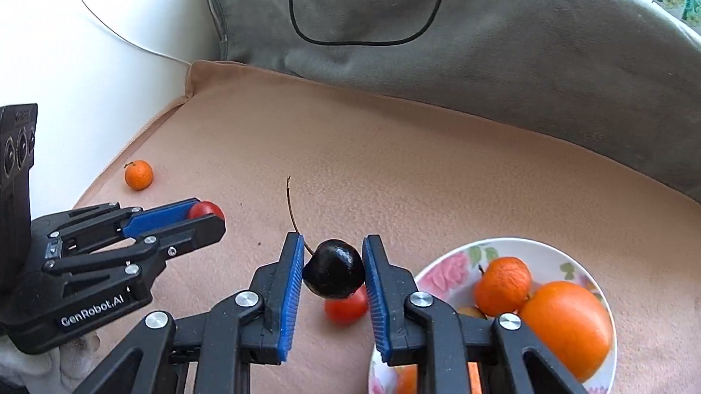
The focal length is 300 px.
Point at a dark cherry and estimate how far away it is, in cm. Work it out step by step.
Pixel: (333, 273)
Endpoints: (312, 255), (359, 287)
Span in the image = sqrt((359 - 312)^2 + (287 - 255)^2) = 57 px
Real span ≈ 2.2 cm
Distance = focal length * real span / span in the image = 300 * 2.2 / 57 = 11.6 cm
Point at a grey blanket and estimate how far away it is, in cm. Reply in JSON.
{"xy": [532, 42], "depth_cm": 19.2}
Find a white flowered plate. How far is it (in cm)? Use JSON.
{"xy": [448, 277], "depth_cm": 18.0}
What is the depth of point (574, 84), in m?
0.192
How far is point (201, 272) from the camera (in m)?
0.231
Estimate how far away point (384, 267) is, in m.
0.095
